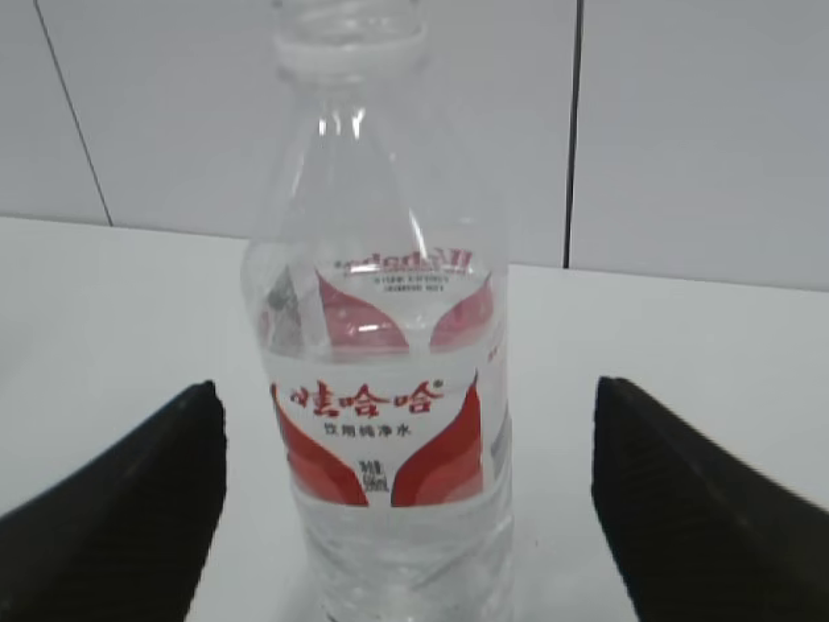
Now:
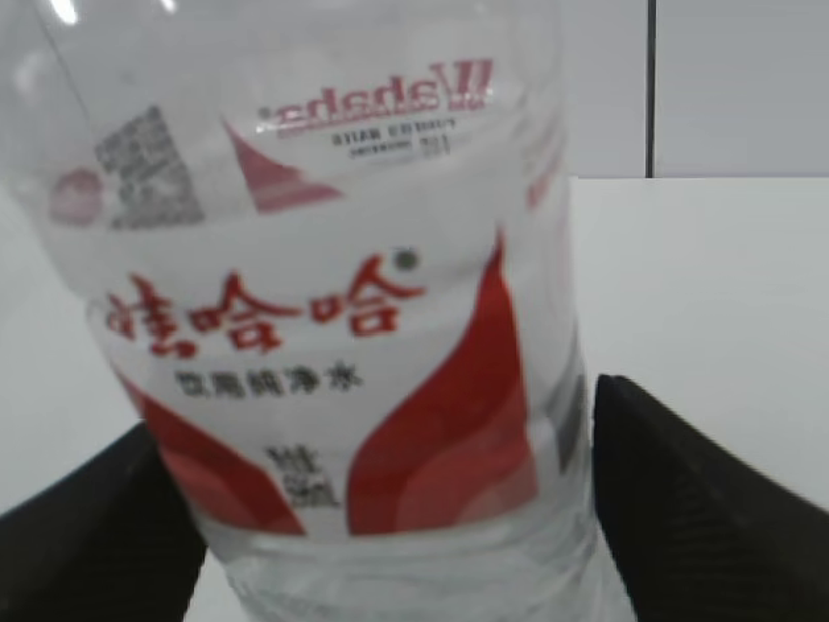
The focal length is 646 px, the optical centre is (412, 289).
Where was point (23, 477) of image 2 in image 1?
hidden
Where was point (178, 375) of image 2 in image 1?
[325, 425]
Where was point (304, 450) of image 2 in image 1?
[377, 463]
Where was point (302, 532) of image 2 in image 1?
[367, 504]
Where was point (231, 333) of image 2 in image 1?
[356, 408]
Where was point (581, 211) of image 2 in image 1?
[512, 290]
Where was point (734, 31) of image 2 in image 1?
[629, 167]
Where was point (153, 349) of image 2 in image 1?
[315, 412]
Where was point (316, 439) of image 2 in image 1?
[384, 458]
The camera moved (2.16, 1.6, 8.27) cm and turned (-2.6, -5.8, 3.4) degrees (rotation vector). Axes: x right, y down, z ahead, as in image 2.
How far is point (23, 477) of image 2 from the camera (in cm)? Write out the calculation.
Match in image 1: hidden, so can't triangulate
Depth by eye ≈ 24.5 cm
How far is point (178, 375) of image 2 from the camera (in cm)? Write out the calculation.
Match in image 1: (325, 425)
Lens distortion: small
Corrected for the turn = (325, 425) rotated by (2.6, 5.8, -3.4) degrees = (399, 397)
Shift in x = 399 - 178 = 221 px
Pixels from centre = 399 - 412 = -13 px
Depth = (focal length · move right - pixels from centre · move ahead) / shift = (646 · 2.16 - (-13) · 8.27) / 221 = (1395.36 - (-107.51)) / 221 = 1502.87 / 221 = 6.8 cm
